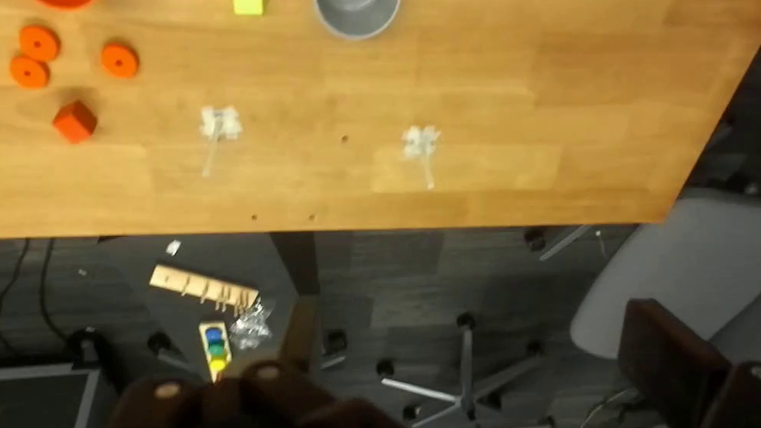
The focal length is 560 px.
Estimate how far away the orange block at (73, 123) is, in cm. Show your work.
True size ≈ 4.1 cm
Edge pixels: (62, 135), (88, 108)
Size in the image = √((88 - 62)² + (135 - 108)²) = 37 px
Distance = focal length · true size / size in the image = 560 · 4.1 / 37 = 62.1 cm
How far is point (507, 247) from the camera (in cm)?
185.5
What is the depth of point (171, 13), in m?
0.59
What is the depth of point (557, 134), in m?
0.76
